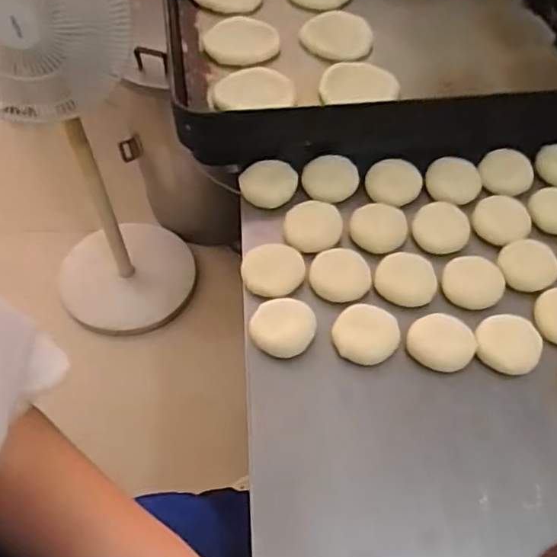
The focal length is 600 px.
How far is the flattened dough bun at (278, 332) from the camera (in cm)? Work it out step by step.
Edges: (247, 327), (317, 327)
Physical span ~ 7.3 cm
Apparent span = 317 - 247 = 70 px
Distance from the camera = focal length * physical span / apparent span = 600 * 7.3 / 70 = 62.6 cm
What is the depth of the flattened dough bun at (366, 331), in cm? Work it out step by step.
Edges: (331, 335), (401, 335)
Physical span ~ 7.4 cm
Apparent span = 401 - 331 = 70 px
Distance from the camera = focal length * physical span / apparent span = 600 * 7.4 / 70 = 63.4 cm
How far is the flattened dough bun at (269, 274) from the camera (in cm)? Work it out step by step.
Edges: (240, 270), (306, 270)
Physical span ~ 7.3 cm
Apparent span = 306 - 240 = 66 px
Distance from the camera = focal length * physical span / apparent span = 600 * 7.3 / 66 = 66.4 cm
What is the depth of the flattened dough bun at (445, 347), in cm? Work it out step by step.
Edges: (405, 344), (476, 344)
Physical span ~ 7.5 cm
Apparent span = 476 - 405 = 71 px
Distance from the camera = focal length * physical span / apparent span = 600 * 7.5 / 71 = 63.4 cm
